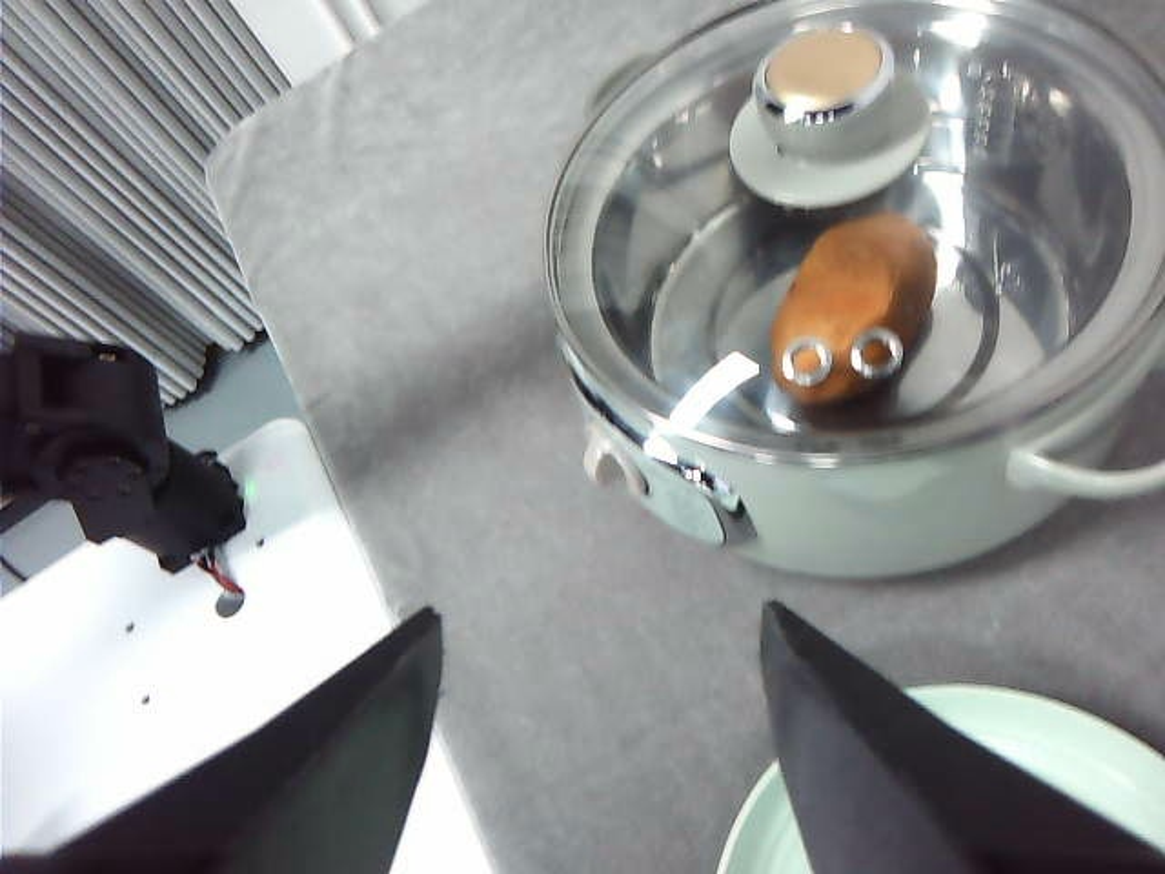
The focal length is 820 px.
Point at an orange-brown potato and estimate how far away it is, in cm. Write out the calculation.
Location: (867, 272)
Opposite edges: (807, 406), (901, 217)
Size in pixels = sqrt((901 - 807)**2 + (406 - 217)**2) = 211 px
Actual size ~ 9.0 cm
Distance = focal length * actual size / size in pixels = 820 * 9.0 / 211 = 35.0 cm
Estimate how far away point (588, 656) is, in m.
0.41
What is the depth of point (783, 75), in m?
0.28
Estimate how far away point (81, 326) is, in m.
1.45
